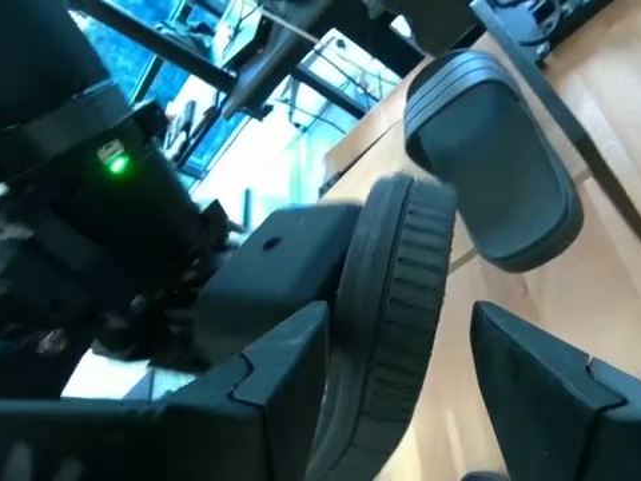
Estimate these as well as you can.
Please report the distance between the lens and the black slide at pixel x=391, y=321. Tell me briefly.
The black slide at pixel x=391, y=321 sits about 107mm away.

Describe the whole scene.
A tilted close-up view shows two dark slide sandals, one near the gripper's jaws and the other lying on a pale surface. Black robot parts with a small green light fill the left side. Behind them are dark frames, cables and a bright, bluish background.

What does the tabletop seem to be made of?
Light-coloured wood

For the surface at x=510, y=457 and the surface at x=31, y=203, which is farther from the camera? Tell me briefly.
The surface at x=31, y=203, I'd say.

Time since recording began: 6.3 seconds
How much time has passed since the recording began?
6.3 seconds have passed since the recording began.

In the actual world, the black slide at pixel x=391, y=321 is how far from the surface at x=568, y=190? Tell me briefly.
Approximately 206mm.

